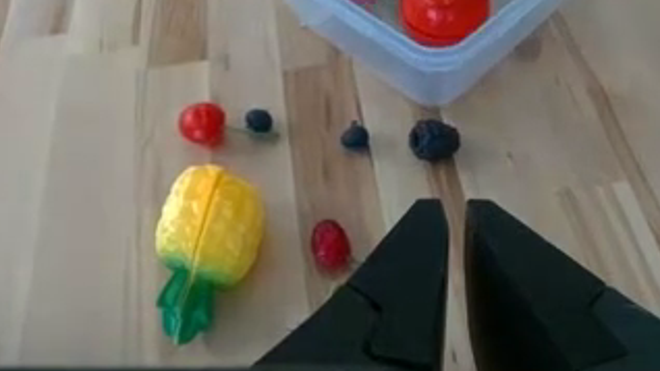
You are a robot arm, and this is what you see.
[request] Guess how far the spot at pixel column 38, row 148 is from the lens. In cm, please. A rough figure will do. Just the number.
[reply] 40
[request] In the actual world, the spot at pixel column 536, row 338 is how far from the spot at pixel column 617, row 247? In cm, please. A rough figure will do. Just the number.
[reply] 29
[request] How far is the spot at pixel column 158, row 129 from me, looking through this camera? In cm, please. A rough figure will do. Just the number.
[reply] 40
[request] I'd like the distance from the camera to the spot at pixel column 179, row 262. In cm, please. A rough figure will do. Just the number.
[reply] 32
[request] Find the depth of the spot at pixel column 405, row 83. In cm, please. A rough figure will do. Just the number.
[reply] 37
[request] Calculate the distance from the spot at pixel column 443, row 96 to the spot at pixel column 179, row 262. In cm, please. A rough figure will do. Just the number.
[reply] 16
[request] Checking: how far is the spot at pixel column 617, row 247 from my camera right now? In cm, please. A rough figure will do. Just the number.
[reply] 33
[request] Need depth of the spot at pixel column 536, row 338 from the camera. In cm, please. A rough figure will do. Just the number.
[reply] 7
